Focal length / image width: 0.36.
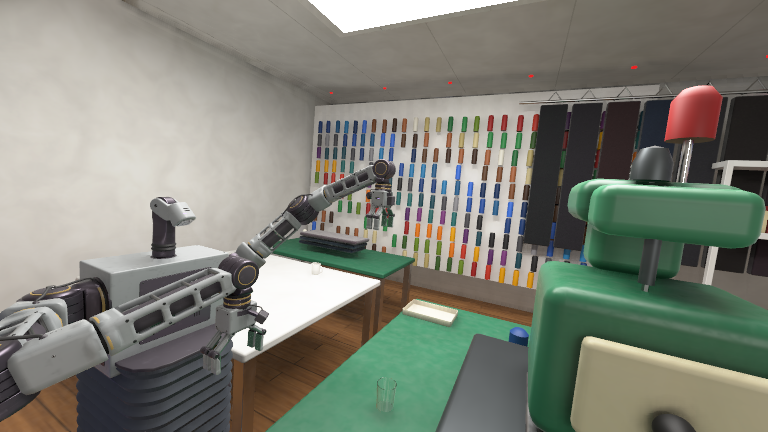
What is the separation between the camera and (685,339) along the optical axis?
649mm

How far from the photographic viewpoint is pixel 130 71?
8.878 feet

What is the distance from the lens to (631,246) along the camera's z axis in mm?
936

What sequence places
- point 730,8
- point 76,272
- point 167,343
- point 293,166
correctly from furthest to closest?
point 293,166, point 76,272, point 730,8, point 167,343

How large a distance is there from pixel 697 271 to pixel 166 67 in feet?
20.05

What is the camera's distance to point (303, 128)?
188.72 inches

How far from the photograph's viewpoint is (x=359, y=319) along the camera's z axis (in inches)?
134.71

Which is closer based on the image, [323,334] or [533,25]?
[533,25]

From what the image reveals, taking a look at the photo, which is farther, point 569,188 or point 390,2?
point 569,188

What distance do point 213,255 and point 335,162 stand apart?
11.945 ft

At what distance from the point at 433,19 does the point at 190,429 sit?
2.83m

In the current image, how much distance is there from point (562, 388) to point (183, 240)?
3722 millimetres

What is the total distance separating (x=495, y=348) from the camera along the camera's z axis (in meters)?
1.29

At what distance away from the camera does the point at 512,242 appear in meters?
3.56

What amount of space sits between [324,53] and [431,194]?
2.13 m

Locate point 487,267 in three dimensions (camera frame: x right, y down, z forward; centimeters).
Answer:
(126.8, 63.1, 359.5)

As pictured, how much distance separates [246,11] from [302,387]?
3193 millimetres

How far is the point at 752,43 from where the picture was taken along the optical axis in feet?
8.10

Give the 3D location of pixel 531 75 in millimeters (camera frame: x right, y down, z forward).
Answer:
(1724, -1642, 3430)

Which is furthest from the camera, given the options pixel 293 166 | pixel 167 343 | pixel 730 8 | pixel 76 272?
pixel 293 166

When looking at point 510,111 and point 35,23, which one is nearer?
point 35,23

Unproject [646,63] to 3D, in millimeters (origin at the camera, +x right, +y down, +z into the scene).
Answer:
(2638, -1533, 2949)

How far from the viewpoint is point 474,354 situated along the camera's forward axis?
1223mm
